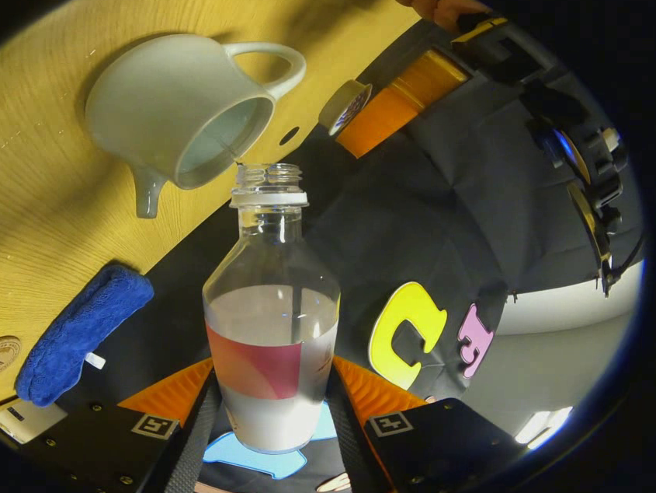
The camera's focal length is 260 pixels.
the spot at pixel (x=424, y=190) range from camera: 62.6 cm
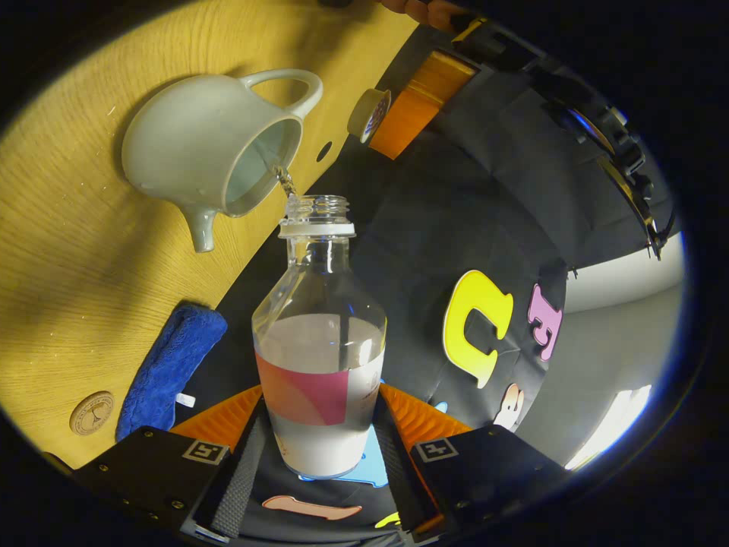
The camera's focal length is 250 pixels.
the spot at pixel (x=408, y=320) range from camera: 52.0 cm
